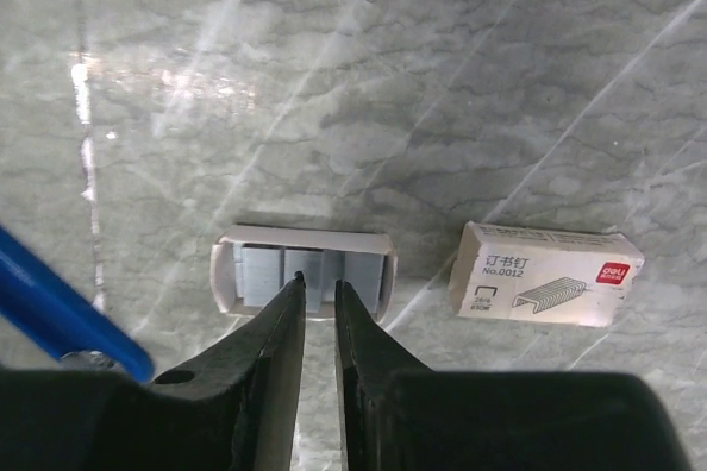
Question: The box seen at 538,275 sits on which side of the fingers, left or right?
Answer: Right

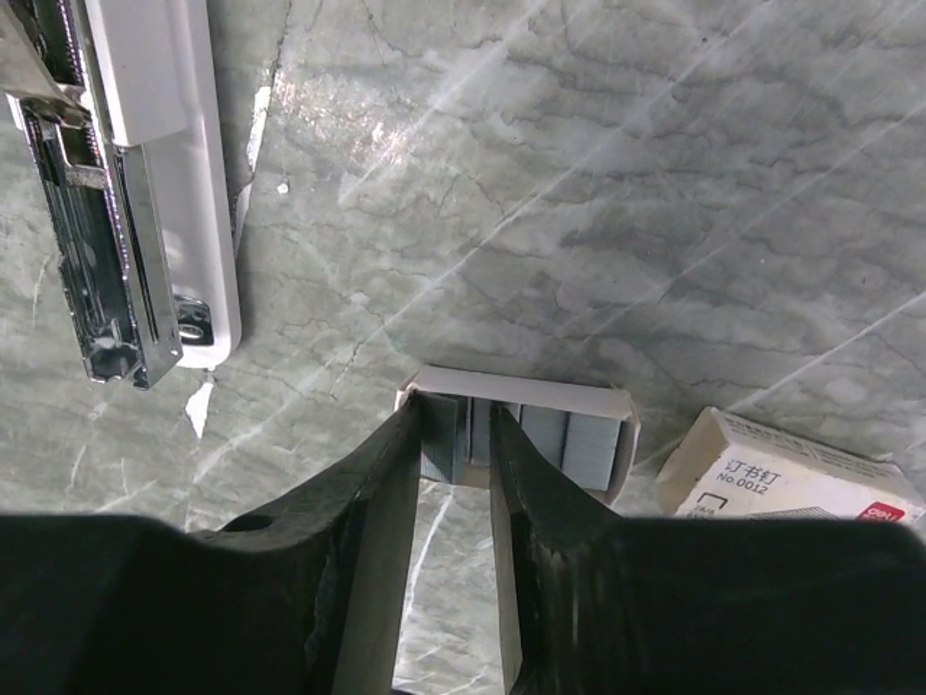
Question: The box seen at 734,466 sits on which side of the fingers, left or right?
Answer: Right

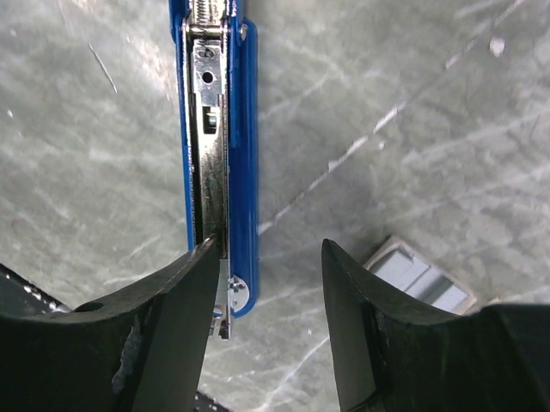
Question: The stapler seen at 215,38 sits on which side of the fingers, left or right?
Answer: Left

